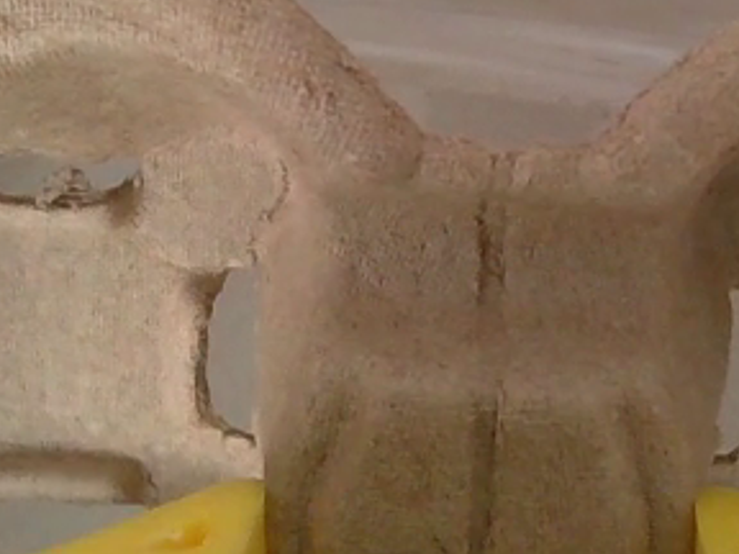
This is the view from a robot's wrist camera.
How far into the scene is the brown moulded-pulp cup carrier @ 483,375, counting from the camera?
82 mm
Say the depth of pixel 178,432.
108 mm
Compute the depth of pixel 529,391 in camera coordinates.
81 mm
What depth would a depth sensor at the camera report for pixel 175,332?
104 mm
